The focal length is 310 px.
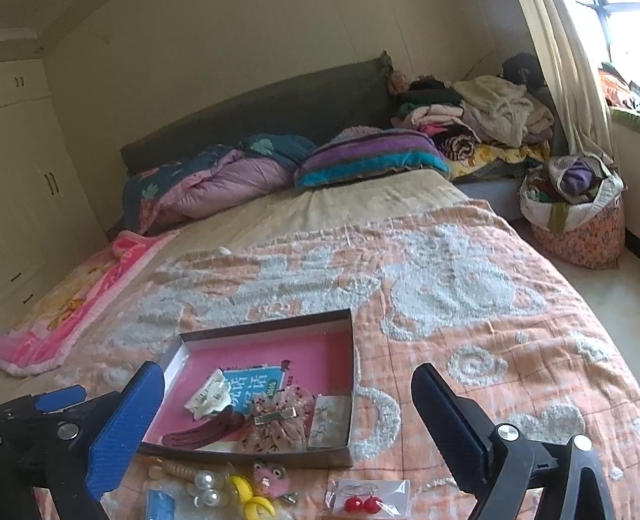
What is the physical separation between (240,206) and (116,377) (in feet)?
3.488

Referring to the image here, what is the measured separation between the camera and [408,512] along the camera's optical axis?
201 mm

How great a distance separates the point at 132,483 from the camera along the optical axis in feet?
0.850

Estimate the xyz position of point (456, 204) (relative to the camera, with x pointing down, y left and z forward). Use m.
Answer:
(-0.144, -0.349, 0.728)

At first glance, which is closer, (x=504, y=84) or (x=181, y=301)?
(x=181, y=301)

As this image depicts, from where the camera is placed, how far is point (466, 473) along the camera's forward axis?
0.213ft

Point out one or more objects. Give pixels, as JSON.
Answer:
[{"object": "fabric basket", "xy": [578, 212]}]

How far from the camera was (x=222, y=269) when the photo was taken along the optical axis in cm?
77.2

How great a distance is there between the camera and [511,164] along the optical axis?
53.92 inches

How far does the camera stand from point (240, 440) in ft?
0.980

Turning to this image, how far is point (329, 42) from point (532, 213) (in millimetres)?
1745

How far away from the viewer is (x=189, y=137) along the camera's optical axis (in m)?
2.035

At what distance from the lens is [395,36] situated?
69.42 inches

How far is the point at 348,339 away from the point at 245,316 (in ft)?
0.721

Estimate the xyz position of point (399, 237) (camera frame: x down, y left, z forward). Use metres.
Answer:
(-0.054, -0.184, 0.700)

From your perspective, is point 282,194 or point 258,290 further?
point 282,194

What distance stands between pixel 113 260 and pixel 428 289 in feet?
4.385

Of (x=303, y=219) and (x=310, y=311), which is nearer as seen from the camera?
(x=310, y=311)
